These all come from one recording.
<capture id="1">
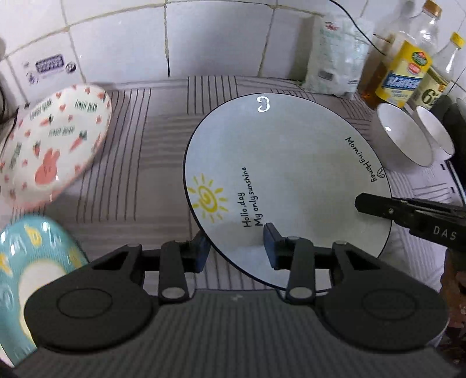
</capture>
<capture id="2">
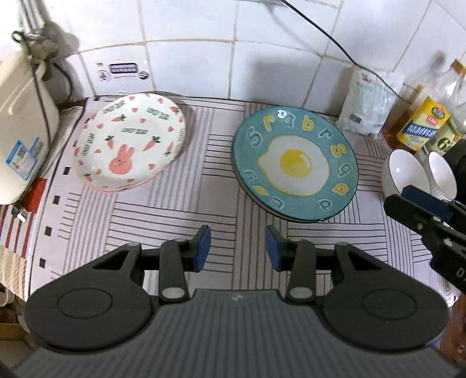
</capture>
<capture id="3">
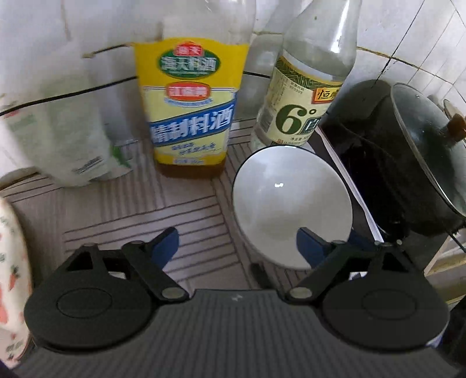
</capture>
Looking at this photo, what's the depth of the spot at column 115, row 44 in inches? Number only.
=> 4.3
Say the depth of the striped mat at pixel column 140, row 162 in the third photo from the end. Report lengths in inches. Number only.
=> 8.2
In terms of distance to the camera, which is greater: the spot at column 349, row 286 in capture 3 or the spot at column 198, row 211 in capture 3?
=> spot at column 198, row 211 in capture 3
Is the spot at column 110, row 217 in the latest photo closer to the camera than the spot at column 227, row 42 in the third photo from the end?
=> Yes.
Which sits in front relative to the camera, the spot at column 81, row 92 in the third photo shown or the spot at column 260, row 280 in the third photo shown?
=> spot at column 81, row 92 in the third photo shown
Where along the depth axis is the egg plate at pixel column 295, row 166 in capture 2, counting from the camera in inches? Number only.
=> 13.2
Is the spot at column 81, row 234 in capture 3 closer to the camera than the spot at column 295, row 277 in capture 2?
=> No.
